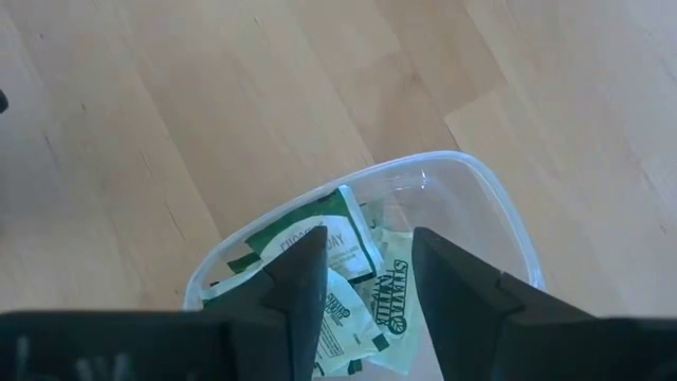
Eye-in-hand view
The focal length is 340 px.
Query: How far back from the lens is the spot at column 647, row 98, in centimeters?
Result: 21.1
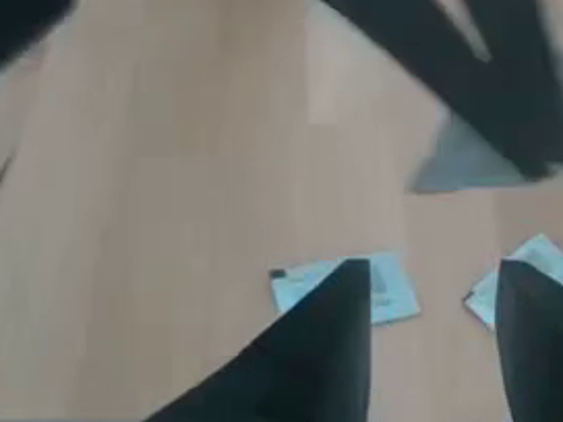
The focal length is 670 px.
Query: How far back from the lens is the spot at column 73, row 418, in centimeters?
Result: 27.2
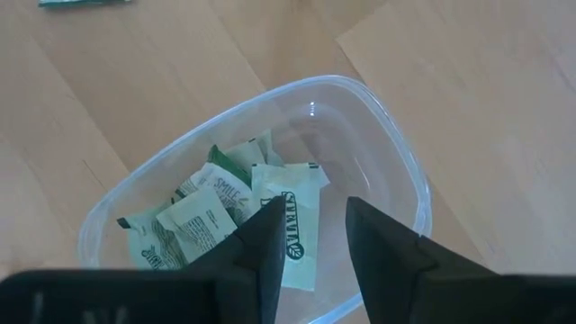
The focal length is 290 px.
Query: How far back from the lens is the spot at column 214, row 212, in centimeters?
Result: 14.4
